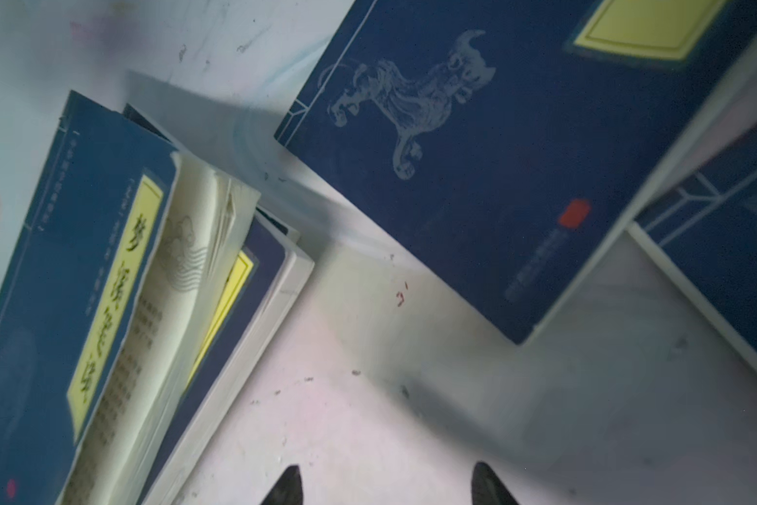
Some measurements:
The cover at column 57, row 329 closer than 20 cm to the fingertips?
Yes
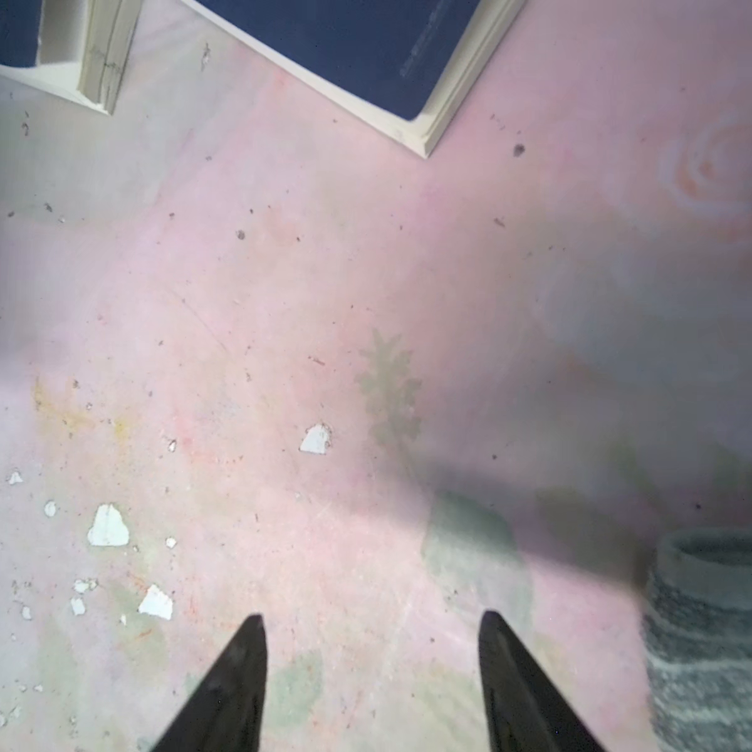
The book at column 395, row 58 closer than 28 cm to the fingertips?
Yes
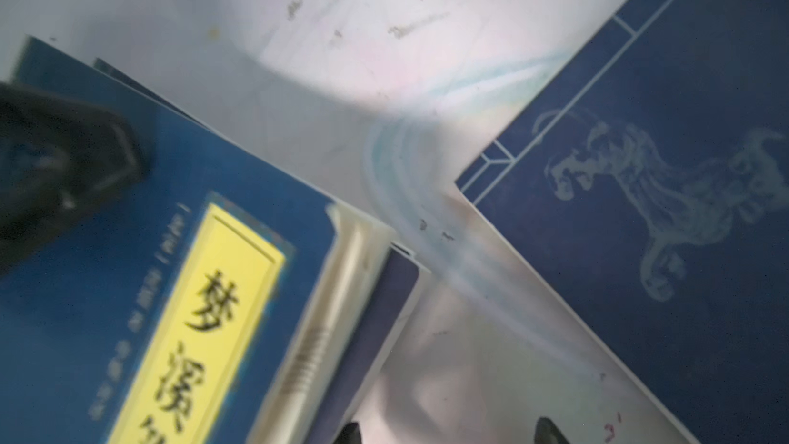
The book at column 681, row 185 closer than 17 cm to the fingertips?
Yes
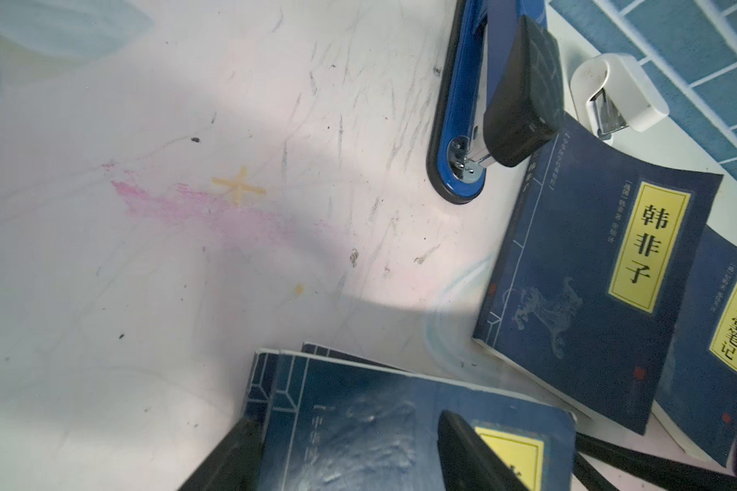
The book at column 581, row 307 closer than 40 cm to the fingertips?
Yes
